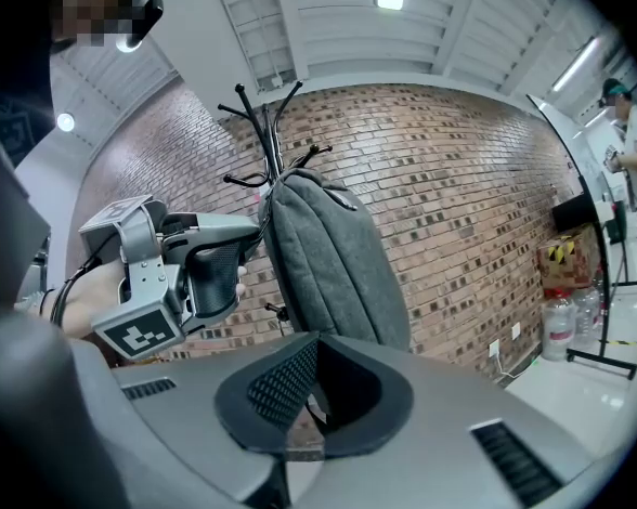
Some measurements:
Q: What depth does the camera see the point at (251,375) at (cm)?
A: 5.7 cm
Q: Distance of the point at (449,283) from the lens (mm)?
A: 679 mm
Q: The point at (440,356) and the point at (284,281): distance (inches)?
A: 36.0 in
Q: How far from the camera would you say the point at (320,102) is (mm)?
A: 924 mm
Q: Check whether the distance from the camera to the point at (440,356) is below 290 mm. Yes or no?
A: No
